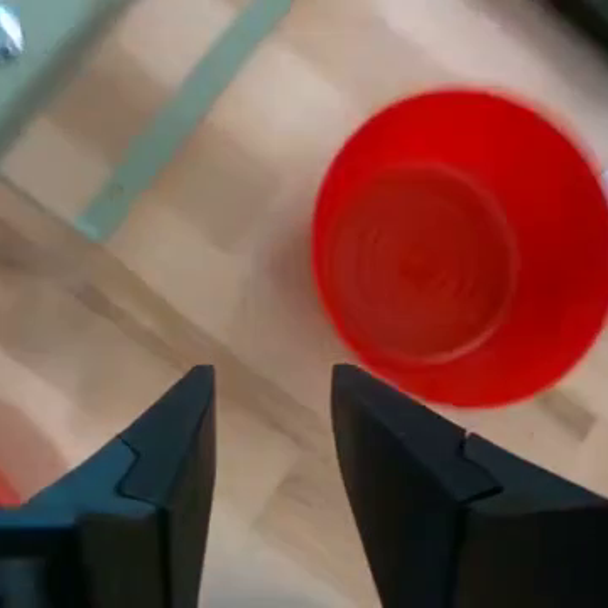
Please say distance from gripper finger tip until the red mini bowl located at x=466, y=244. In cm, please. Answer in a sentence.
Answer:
The red mini bowl located at x=466, y=244 sits 17.6cm from the gripper's fingertips.
